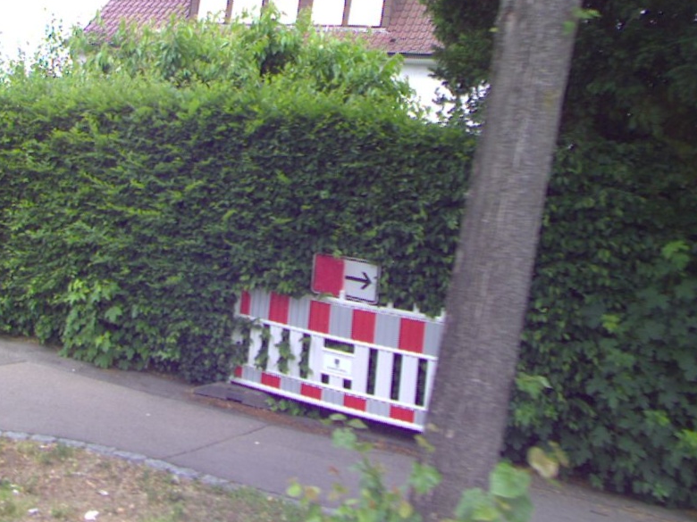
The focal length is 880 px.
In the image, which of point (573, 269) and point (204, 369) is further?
point (204, 369)

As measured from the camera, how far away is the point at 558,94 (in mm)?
3305

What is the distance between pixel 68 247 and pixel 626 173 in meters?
4.88

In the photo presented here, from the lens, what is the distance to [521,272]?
3.32 meters

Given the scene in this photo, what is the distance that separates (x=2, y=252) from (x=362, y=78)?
17.1 feet

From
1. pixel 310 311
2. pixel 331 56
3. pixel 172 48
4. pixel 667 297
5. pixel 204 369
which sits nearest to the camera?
pixel 667 297

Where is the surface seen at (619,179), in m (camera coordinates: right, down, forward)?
(1.88, -0.57, 6.82)

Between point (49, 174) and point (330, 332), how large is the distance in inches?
125

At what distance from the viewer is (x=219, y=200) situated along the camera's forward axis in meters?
7.69

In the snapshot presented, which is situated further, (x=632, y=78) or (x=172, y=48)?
(x=172, y=48)

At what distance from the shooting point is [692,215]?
6722mm

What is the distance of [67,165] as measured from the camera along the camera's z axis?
8.29 metres

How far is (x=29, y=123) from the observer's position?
8.60 meters

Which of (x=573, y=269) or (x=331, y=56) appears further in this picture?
(x=331, y=56)

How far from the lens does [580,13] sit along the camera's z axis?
3.30 meters

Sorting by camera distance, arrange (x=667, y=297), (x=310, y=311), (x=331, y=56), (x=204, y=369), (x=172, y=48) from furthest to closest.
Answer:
1. (x=331, y=56)
2. (x=172, y=48)
3. (x=204, y=369)
4. (x=310, y=311)
5. (x=667, y=297)

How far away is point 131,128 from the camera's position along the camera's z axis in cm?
806

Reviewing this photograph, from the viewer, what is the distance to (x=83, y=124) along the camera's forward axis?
8211 millimetres

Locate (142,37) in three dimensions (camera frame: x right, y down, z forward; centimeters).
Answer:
(-267, -281, 1114)

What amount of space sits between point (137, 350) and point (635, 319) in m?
4.28

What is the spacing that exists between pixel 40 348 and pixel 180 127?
2.67 meters

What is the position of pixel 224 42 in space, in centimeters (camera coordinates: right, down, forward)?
(-180, -305, 1262)

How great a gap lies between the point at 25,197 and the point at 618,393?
220 inches
